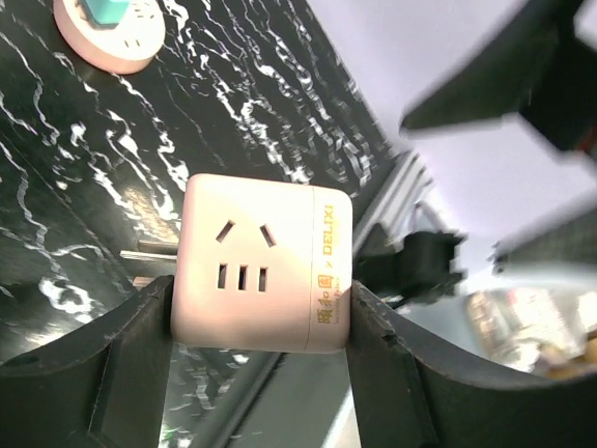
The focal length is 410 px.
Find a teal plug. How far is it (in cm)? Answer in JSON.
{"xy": [105, 0], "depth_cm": 33.9}
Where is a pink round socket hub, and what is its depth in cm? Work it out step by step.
Location: (123, 49)
Edge pixels: (58, 28), (164, 28)
Span in pixels = 164 - 58 = 106 px
Actual span ≈ 10.1 cm
Distance from the camera = focal length × actual span / span in pixels = 410 × 10.1 / 106 = 39.1 cm
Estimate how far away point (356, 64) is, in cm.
70.4
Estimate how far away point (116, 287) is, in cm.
37.1
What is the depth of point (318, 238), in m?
0.133
